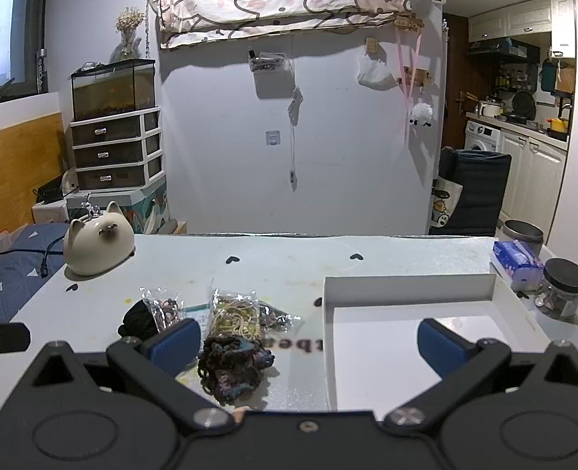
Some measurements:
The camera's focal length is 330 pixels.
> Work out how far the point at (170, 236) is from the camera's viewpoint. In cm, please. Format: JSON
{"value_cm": 79.6}
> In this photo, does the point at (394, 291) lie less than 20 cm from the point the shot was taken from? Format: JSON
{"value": false}
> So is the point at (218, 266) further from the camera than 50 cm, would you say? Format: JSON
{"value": true}
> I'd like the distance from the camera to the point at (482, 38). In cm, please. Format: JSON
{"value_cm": 240.8}
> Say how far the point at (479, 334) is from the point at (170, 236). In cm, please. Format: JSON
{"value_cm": 70.4}
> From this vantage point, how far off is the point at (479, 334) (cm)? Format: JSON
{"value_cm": 44.9}
